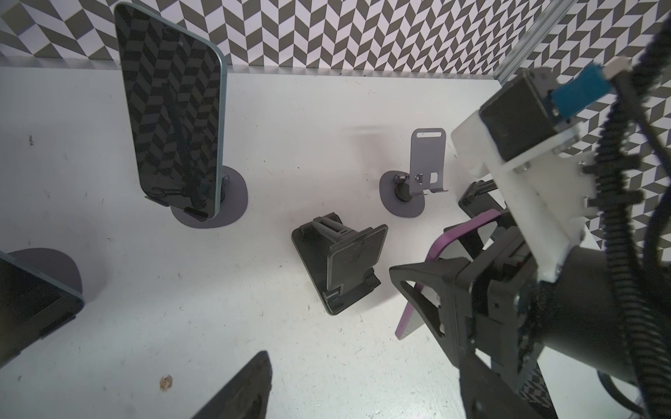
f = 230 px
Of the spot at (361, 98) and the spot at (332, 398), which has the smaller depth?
spot at (332, 398)
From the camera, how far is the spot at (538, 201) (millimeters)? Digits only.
124
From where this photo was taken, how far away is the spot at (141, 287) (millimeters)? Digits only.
240
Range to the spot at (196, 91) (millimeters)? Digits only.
176
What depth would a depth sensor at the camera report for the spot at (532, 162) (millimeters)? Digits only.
122
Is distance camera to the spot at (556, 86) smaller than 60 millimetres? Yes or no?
No.
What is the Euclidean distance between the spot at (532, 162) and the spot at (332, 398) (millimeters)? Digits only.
279
